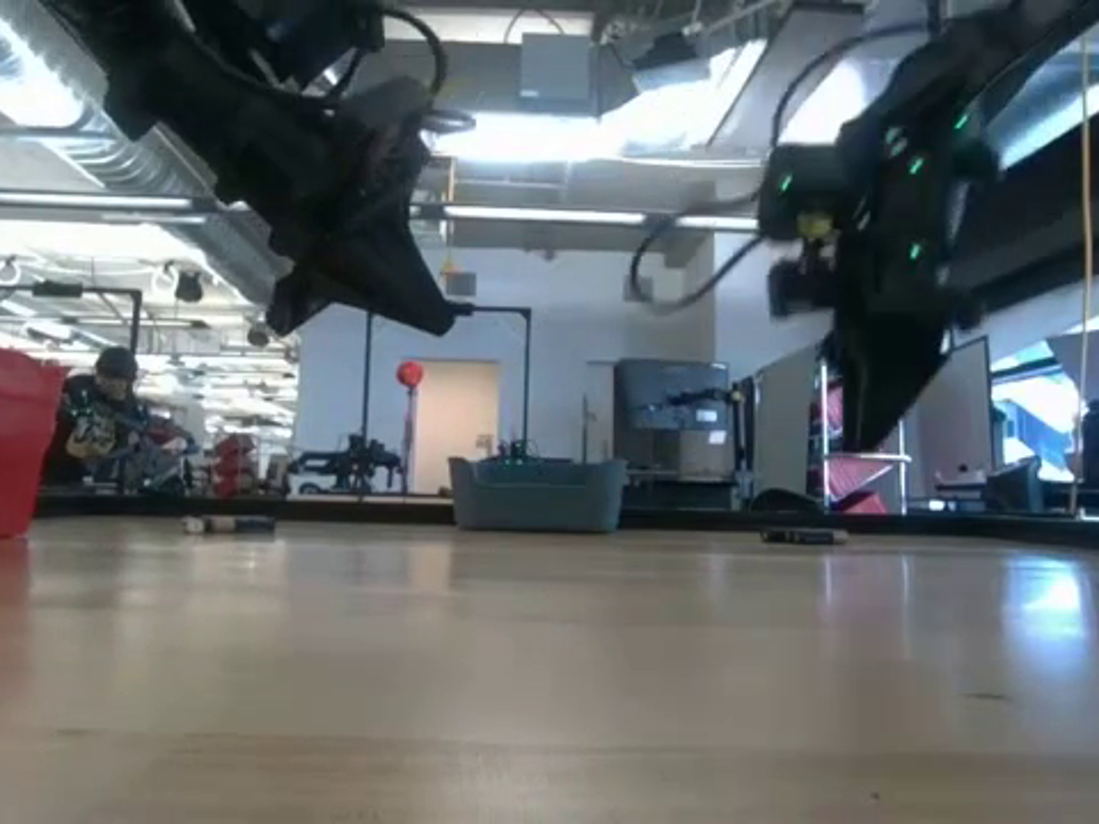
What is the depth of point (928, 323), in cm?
45.9
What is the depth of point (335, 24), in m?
0.41
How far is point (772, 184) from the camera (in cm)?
55.1
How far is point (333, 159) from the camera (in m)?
0.35
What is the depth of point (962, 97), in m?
0.48
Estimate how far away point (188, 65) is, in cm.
38.9
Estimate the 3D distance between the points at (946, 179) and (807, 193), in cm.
8.7
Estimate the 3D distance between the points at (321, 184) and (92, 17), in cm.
14.3
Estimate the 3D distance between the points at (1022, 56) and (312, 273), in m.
0.47
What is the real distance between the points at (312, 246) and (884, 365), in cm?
36.1
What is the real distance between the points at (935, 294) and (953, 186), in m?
0.12
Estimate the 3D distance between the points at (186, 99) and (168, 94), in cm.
1.2
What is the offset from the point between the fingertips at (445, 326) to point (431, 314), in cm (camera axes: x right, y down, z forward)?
-0.7, -0.5, -1.0
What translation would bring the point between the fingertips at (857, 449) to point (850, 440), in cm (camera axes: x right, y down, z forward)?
0.4, -0.5, 1.9
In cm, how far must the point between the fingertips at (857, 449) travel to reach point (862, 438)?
2.4
